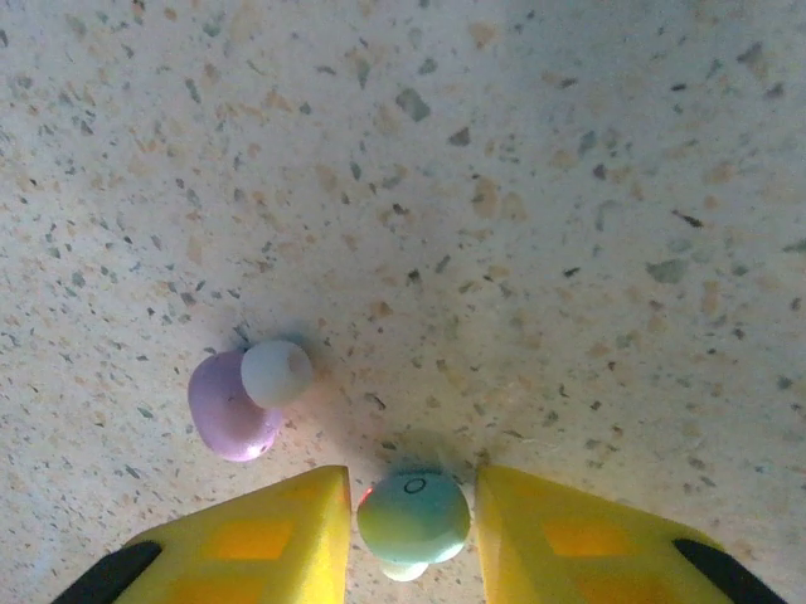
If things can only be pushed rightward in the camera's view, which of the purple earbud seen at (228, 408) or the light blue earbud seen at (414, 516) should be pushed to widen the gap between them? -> The light blue earbud.
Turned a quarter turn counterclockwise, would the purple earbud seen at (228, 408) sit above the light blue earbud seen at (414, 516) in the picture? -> No.
